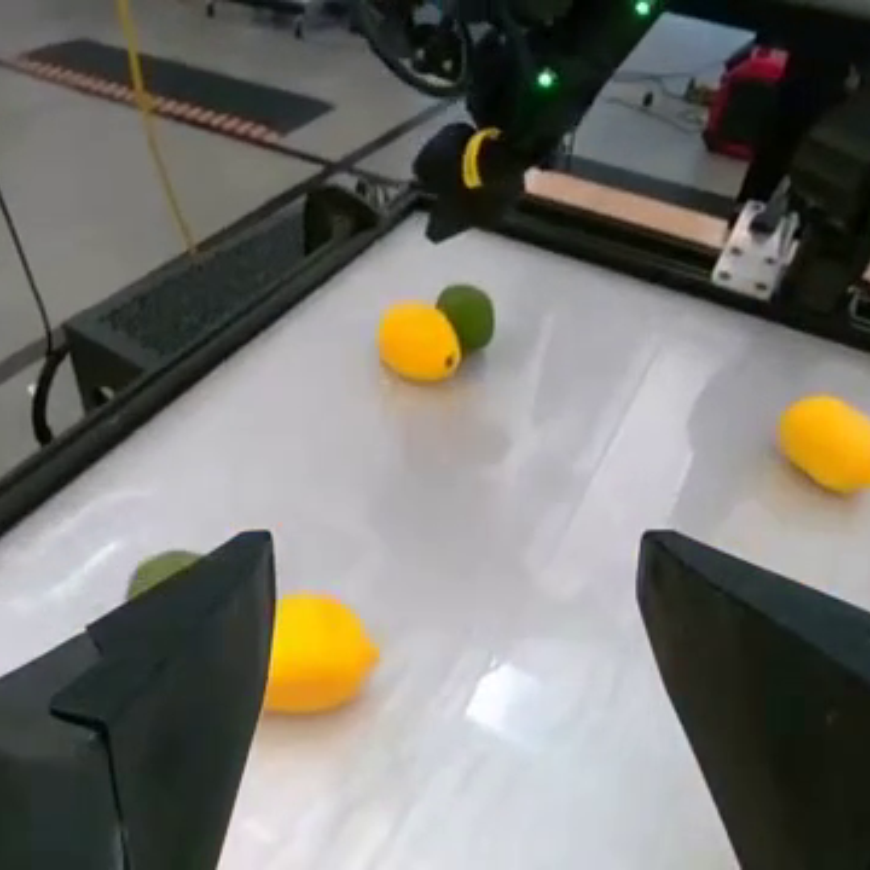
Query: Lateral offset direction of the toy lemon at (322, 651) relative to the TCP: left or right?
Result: left
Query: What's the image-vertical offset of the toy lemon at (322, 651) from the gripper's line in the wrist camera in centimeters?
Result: down 15.0 cm
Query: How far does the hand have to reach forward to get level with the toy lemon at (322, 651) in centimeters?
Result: 19.9 cm
